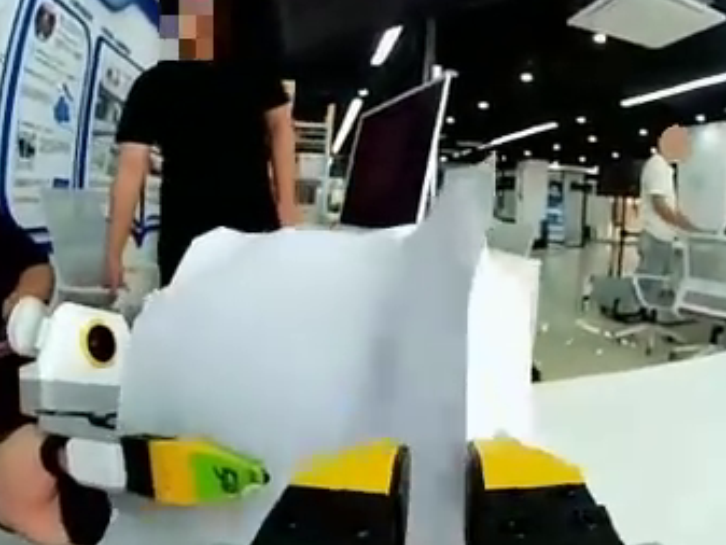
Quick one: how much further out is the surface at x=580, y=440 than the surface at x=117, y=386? 13.0 cm
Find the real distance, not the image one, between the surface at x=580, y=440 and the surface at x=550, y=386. 13.9 cm
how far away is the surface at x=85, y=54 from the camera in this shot 193.4 cm
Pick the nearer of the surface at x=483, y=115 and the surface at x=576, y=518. the surface at x=576, y=518
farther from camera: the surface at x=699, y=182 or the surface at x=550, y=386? the surface at x=699, y=182
